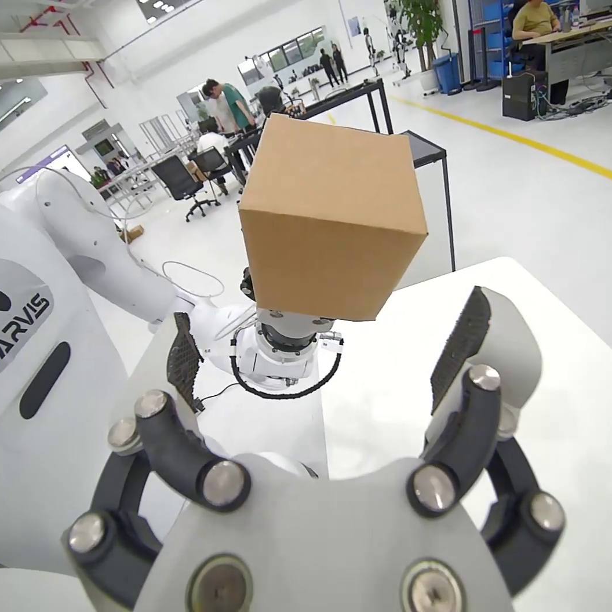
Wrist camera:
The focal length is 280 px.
Question: What is the depth value of the carton? No need to be exact.
Answer: 12 cm

Question: What's the minimum gripper opening that fits around the carton? No need to be exact.
Answer: 8 cm

